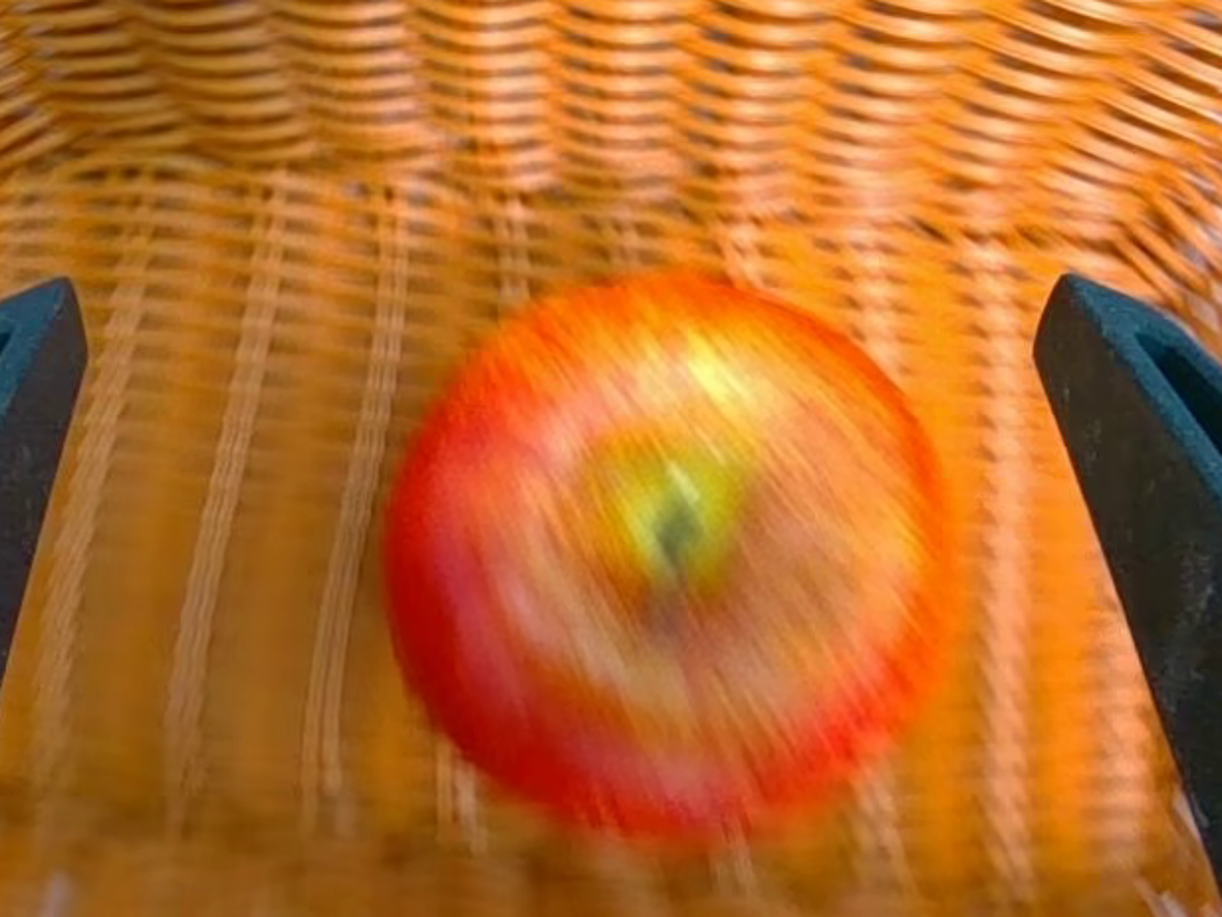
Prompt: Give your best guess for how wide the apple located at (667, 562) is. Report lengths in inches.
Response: approximately 2.9 inches

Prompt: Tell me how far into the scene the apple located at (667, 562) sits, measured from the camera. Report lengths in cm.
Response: approximately 16.5 centimetres

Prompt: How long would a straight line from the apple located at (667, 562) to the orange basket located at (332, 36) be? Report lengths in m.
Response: approximately 0.105 metres

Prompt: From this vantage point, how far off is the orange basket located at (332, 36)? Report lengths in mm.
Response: approximately 213 millimetres

